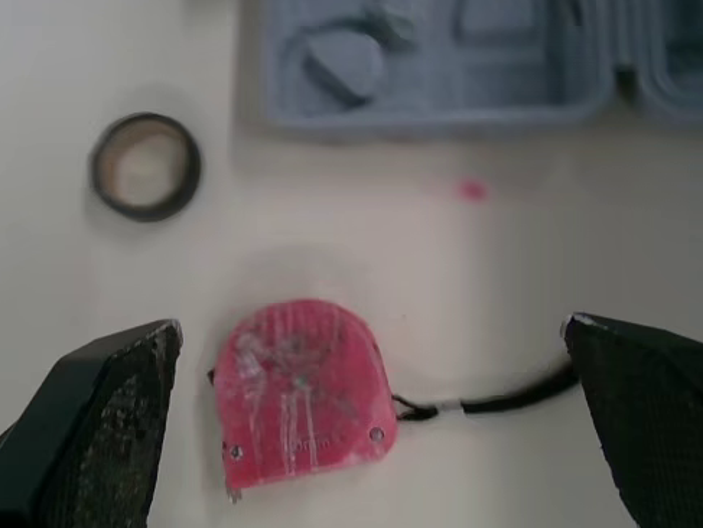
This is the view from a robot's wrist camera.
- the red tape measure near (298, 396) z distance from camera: 0.174 m
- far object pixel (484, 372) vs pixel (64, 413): pixel (484, 372)
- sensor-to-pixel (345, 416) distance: 0.172 m
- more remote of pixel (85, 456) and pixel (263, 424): pixel (263, 424)
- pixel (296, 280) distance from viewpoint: 0.194 m
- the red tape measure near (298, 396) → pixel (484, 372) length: 0.060 m
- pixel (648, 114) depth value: 0.194 m
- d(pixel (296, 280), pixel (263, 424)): 0.049 m
